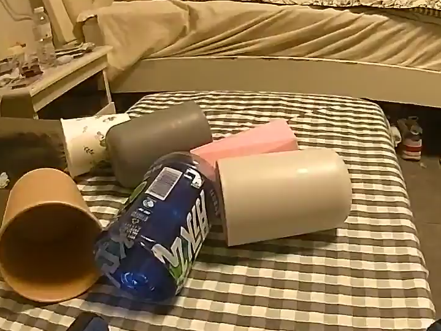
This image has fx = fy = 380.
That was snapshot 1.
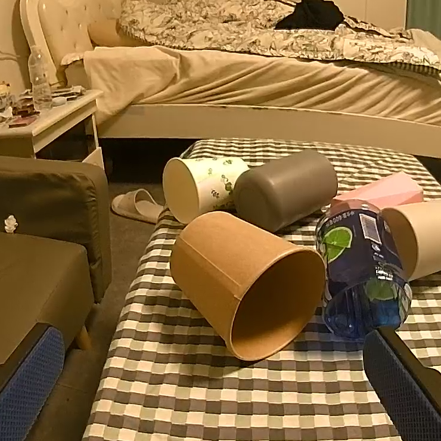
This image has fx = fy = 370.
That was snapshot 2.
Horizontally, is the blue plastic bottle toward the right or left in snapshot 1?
Left

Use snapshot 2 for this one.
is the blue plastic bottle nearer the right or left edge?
Right

